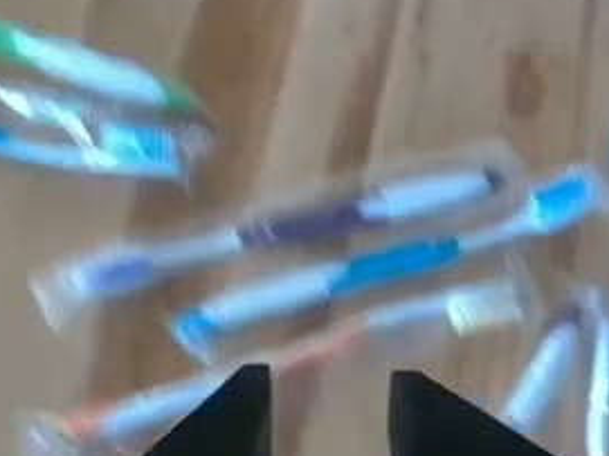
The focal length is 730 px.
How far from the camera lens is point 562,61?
0.357 meters

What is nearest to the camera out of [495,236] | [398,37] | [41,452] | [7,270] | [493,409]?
[41,452]

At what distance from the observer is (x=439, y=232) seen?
0.308 meters

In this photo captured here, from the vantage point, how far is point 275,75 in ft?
1.053

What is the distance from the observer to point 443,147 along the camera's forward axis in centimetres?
32.6

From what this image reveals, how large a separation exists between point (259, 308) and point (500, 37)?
0.179 m

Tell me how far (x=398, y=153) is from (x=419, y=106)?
0.027 meters

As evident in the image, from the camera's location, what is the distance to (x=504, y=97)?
1.123 ft

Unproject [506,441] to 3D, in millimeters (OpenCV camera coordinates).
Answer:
(22, 24, 80)

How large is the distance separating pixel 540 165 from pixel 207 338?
16.9 centimetres

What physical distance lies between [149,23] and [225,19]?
33 millimetres

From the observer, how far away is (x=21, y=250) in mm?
271

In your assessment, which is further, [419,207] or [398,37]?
[398,37]

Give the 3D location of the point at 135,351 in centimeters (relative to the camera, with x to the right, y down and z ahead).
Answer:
(-6.3, 4.6, 26.6)

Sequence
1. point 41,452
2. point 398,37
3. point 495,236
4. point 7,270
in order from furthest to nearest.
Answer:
point 398,37, point 495,236, point 7,270, point 41,452

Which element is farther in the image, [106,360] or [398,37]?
[398,37]

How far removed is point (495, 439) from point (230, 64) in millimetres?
261

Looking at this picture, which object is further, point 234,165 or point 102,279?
point 234,165

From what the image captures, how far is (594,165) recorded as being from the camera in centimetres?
34.0

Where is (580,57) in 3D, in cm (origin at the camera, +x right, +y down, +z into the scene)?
(13.1, -8.1, 36.0)

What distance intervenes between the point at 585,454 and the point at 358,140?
0.158 metres

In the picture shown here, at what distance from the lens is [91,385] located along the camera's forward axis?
0.259 meters

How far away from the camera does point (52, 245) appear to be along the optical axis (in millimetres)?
274
